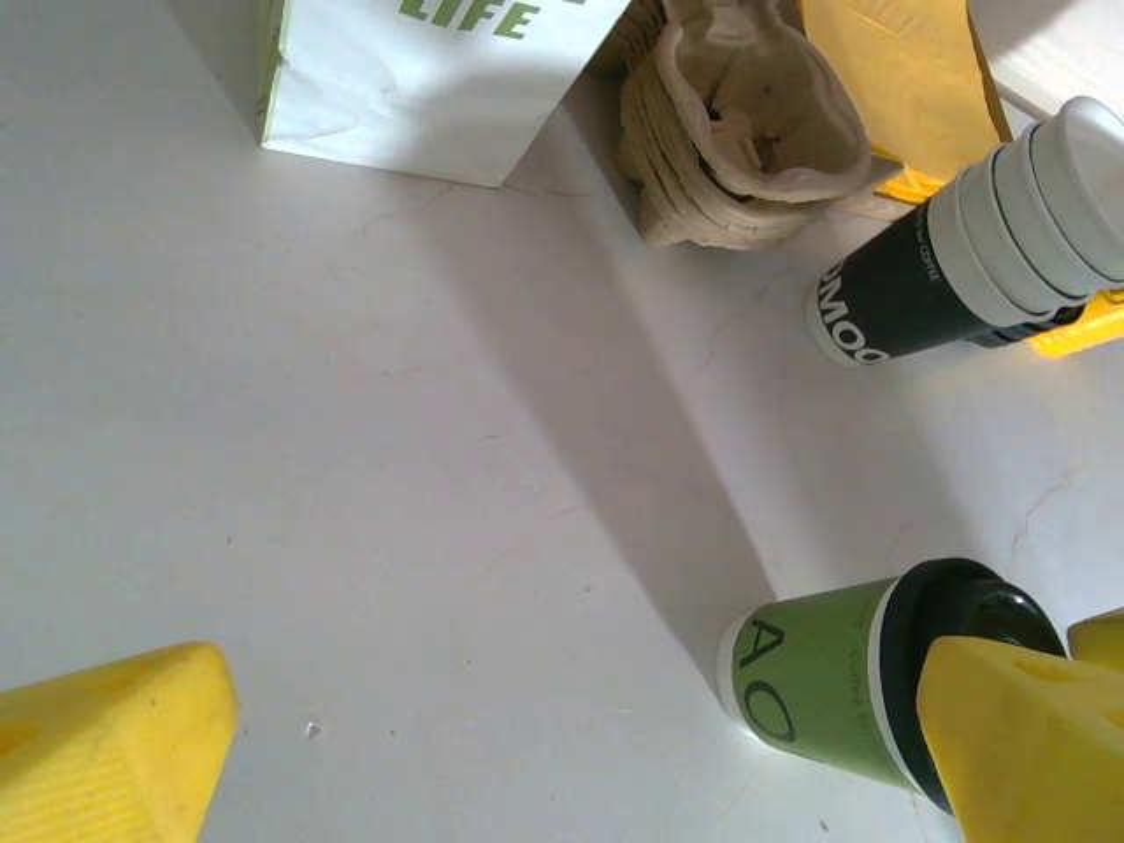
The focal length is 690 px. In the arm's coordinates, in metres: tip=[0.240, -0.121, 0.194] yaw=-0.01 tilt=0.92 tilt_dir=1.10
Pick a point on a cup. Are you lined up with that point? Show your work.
Cup: pixel (821, 668)
Where the gripper would land if it went straight down: (316, 674)
Gap right in the picture ≈ 0.165 m
Gap up in the picture ≈ 0.000 m
Picture right, in the arm's axes = (cos(yaw), sin(yaw)) = (cos(-0.01), sin(-0.01)) = (1.000, -0.010)
Picture up, in the arm's axes = (-sin(yaw), cos(yaw)) = (0.010, 1.000)
Move = gap right · picture right + gap up · picture up = 0.165 · (1.000, -0.010) + 0.000 · (0.010, 1.000) = (0.165, -0.002) m
Target = tip + move = (0.240, -0.121) + (0.165, -0.002) = (0.405, -0.123) m
Length of the move = √(0.165² + (-0.002)²) = 0.165 m
Lined up (within 0.02 m)? 0.165 ≥ 0.02, so no
